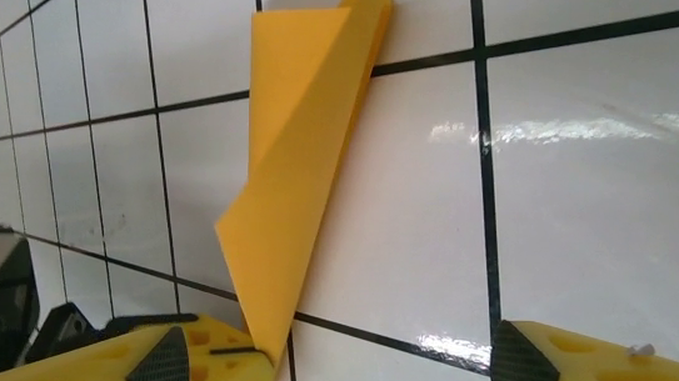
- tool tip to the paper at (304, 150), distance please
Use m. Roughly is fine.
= 0.09
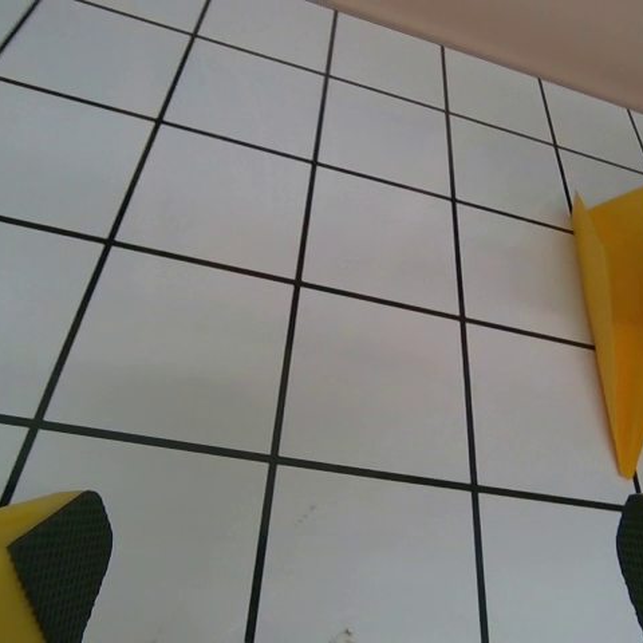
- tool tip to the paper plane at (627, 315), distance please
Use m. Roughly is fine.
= 0.30
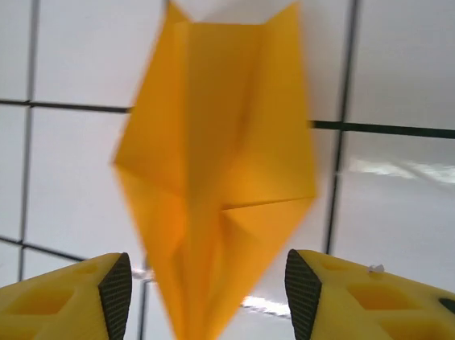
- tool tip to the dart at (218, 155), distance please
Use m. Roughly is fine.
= 0.07
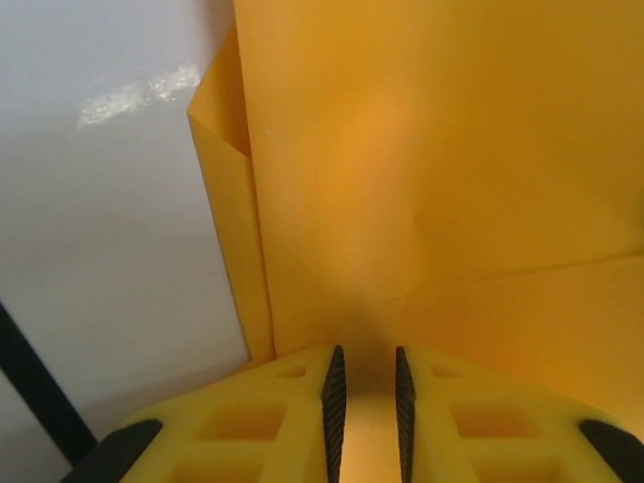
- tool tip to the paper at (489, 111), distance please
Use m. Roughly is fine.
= 0.06
